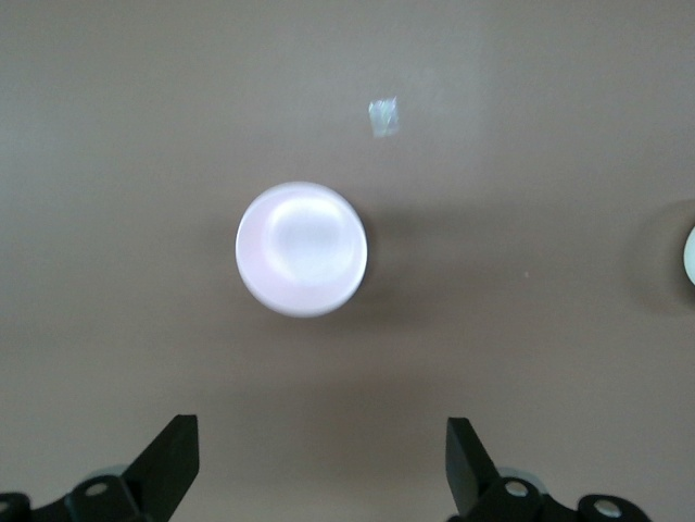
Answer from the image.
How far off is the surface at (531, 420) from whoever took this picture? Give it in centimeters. 44.7 centimeters.
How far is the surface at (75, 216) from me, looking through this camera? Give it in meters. 0.419 meters.
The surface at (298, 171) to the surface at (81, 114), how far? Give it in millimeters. 211 millimeters.
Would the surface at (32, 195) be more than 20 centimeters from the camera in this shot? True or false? True.
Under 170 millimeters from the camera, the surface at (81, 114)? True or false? False.
